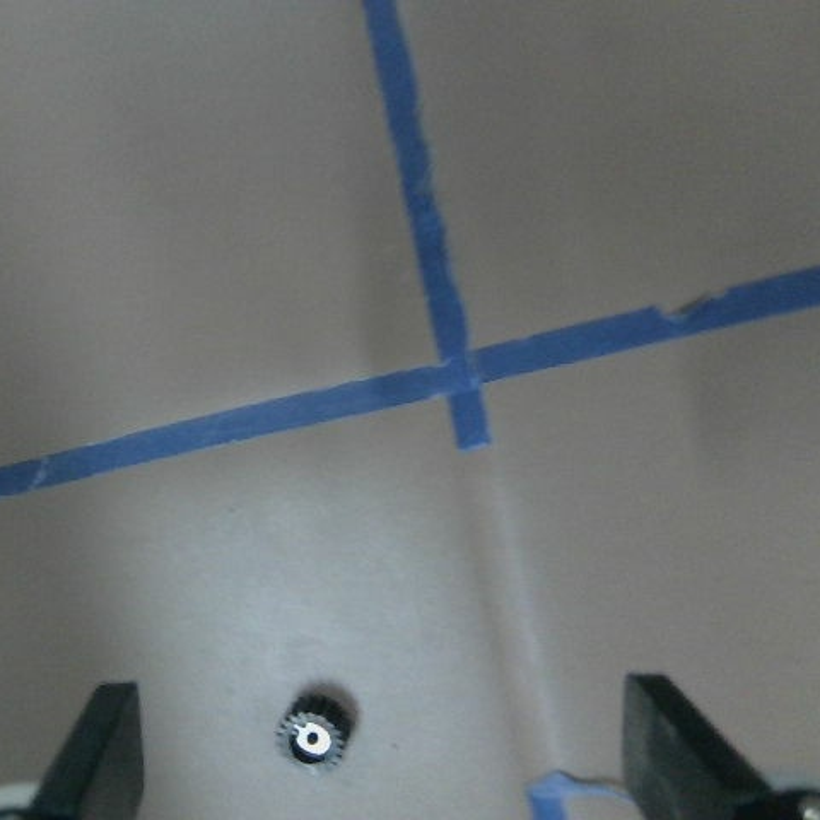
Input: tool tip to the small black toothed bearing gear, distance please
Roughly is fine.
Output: 4 inches.
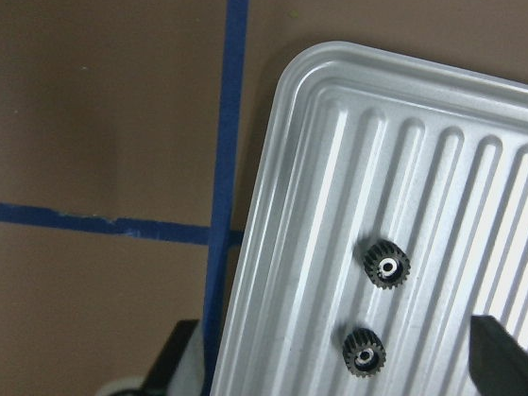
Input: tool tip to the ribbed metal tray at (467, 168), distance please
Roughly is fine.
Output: 4 inches.
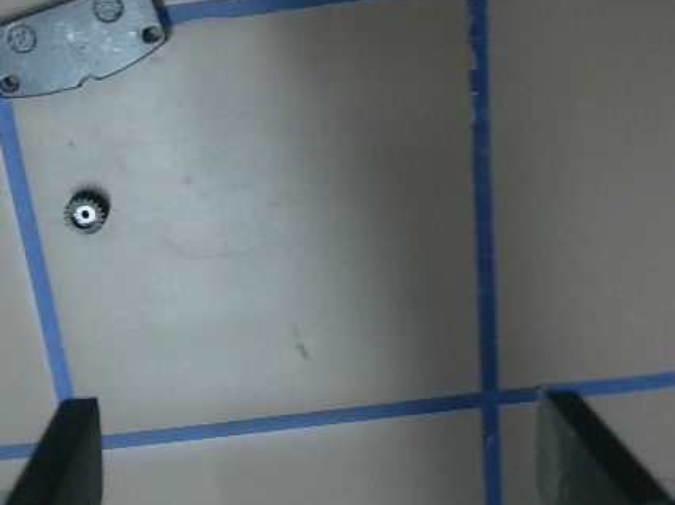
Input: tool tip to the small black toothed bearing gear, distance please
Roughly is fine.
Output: 10 inches.
